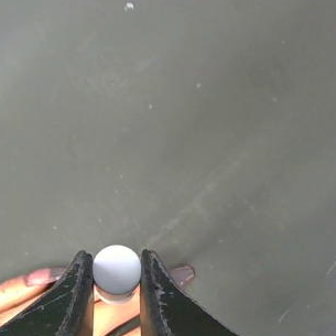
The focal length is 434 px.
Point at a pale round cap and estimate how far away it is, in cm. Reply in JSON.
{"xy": [117, 269], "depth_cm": 13.3}
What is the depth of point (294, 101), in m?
0.208
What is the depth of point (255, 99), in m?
0.214
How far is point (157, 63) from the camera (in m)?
0.234
